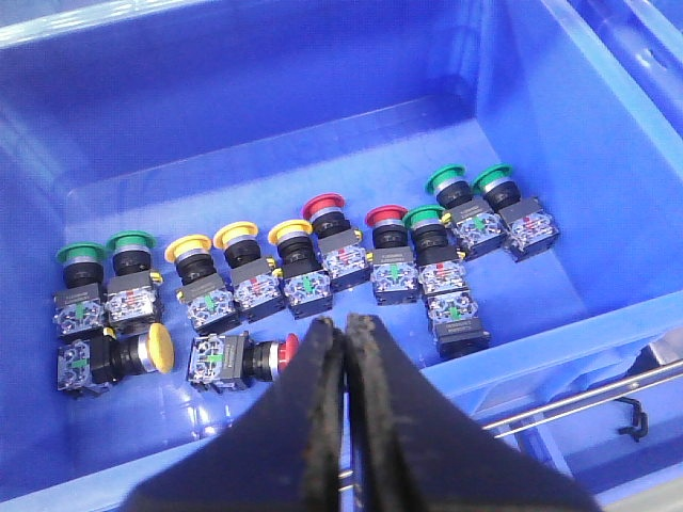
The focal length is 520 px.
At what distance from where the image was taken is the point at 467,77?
19.67 inches

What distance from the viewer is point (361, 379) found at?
90mm

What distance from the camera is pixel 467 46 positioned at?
477mm

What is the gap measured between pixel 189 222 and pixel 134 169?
82 mm

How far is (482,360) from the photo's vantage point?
23.5 centimetres

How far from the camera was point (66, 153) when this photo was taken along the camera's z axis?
0.457 m

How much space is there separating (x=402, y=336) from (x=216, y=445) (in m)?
0.351

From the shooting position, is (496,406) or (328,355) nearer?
(328,355)

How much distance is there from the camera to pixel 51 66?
1.266 ft

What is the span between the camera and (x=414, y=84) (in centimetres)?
51.0

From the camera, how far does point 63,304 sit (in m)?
0.402

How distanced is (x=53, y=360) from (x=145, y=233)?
0.115 meters

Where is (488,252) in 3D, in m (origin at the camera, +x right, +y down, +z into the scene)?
(0.120, 0.016, 0.432)

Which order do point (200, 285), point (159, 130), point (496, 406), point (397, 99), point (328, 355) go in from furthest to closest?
point (397, 99), point (159, 130), point (200, 285), point (496, 406), point (328, 355)

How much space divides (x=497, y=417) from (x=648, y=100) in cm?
21.9

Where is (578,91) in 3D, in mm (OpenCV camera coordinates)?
(154, -92, 343)

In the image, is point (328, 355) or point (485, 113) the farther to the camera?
point (485, 113)

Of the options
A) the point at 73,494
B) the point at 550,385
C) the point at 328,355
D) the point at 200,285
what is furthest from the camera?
the point at 200,285

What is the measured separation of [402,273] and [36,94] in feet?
1.019

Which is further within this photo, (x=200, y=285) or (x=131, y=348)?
(x=200, y=285)

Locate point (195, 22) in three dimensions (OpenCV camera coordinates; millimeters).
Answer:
(-108, -155, 389)

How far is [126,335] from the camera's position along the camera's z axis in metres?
0.403

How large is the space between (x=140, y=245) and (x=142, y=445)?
0.151 meters
